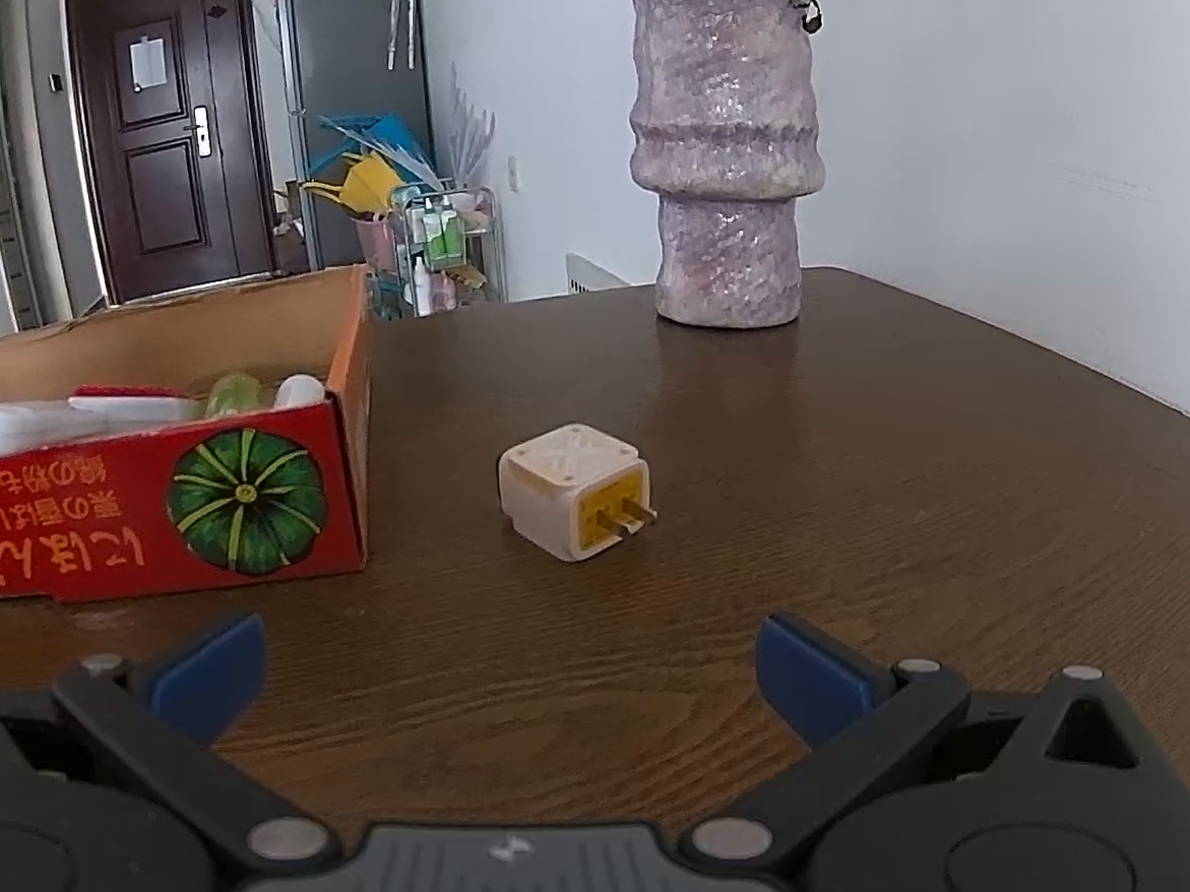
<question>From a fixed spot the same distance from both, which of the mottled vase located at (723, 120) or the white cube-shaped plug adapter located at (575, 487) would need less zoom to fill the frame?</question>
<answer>the mottled vase</answer>
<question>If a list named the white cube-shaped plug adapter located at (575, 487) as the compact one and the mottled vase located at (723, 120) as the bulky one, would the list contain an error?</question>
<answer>no</answer>
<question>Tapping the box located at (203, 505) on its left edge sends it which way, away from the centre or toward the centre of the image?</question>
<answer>toward the centre</answer>
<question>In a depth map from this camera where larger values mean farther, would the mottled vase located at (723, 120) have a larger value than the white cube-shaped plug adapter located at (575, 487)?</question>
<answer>yes</answer>
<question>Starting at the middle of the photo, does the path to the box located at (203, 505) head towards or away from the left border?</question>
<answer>towards</answer>
